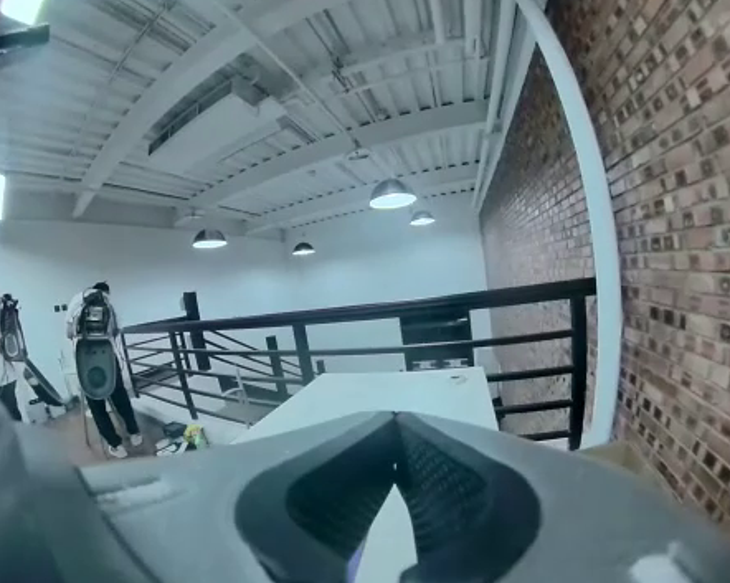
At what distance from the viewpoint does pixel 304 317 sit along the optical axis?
135.4 centimetres

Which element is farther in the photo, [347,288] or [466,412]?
[347,288]

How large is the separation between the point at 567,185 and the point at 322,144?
9.394 feet

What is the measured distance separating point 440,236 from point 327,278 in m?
3.109

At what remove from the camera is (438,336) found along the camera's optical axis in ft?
21.147

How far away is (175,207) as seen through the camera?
161.60 inches

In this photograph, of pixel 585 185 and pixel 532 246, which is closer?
pixel 585 185

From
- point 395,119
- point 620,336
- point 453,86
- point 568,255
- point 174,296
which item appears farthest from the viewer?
point 174,296

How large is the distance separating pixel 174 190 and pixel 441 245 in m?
5.652

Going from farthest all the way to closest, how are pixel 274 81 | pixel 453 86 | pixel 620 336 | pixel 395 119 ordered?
pixel 395 119 > pixel 453 86 > pixel 274 81 > pixel 620 336

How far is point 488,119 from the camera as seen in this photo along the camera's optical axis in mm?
2018

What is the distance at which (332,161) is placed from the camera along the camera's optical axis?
3118 mm

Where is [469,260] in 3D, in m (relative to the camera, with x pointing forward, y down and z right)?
(5.795, -0.781, 2.580)

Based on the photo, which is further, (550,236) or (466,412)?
(550,236)

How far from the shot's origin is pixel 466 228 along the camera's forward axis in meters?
5.684

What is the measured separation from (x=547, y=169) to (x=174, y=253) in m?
5.615

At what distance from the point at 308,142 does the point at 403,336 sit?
17.137ft

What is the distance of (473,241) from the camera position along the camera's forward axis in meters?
5.695

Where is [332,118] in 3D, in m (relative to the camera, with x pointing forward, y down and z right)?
(2.001, -1.560, -0.325)

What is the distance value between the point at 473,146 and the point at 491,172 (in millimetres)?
664

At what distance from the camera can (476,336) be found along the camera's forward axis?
629.8 centimetres

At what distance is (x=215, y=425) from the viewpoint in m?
1.837

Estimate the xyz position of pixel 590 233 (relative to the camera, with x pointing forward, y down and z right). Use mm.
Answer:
(947, -296, 1126)
